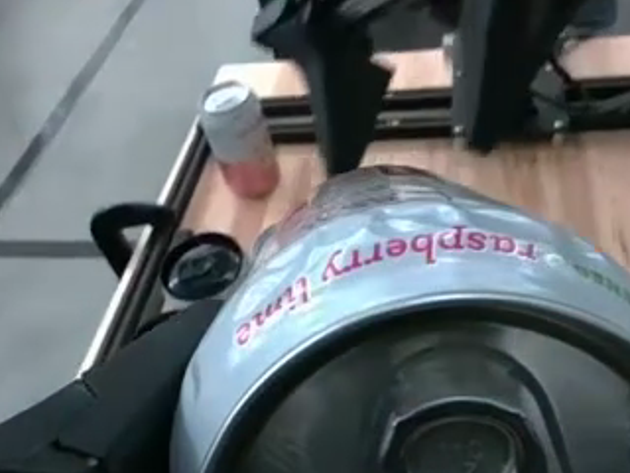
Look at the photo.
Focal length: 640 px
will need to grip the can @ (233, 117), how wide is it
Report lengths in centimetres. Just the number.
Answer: 6.3
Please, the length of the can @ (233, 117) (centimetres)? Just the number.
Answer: 13.4
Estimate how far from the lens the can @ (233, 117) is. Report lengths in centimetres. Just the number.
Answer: 65.9
